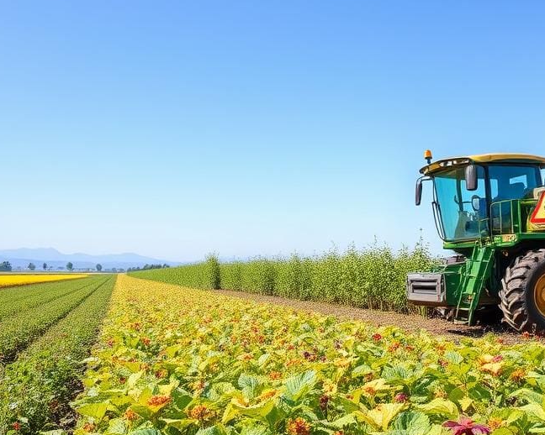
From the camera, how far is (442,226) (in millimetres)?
9035

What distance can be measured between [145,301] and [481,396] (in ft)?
31.6

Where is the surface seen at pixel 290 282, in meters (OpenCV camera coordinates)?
(0.72, 2.64, 20.64)

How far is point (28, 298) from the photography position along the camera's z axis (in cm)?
2462

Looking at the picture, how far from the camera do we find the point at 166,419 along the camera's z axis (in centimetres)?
202

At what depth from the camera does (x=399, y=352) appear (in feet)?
11.4

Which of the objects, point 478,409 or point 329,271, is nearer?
point 478,409

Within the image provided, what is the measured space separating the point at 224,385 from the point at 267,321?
327 centimetres

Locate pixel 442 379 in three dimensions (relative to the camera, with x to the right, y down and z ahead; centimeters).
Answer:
(84, 80, 256)

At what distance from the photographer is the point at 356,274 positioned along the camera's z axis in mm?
15100

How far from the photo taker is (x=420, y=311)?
1271 centimetres

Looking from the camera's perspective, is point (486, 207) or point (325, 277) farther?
point (325, 277)

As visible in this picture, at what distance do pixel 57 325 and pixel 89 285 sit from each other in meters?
28.4

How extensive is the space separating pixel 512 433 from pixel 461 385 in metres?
0.73

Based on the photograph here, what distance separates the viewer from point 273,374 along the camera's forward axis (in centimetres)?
284

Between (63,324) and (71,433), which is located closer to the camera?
(71,433)

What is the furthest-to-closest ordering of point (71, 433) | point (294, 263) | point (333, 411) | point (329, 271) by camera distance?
1. point (294, 263)
2. point (329, 271)
3. point (71, 433)
4. point (333, 411)

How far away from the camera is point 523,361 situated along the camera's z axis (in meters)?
3.12

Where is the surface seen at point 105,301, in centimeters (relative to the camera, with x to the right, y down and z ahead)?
(-654, 326, 1969)

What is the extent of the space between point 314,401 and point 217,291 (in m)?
24.6

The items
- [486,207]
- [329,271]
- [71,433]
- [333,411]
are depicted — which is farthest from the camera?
[329,271]

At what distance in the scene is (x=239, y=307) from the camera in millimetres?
7871

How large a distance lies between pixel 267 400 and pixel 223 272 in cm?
2777
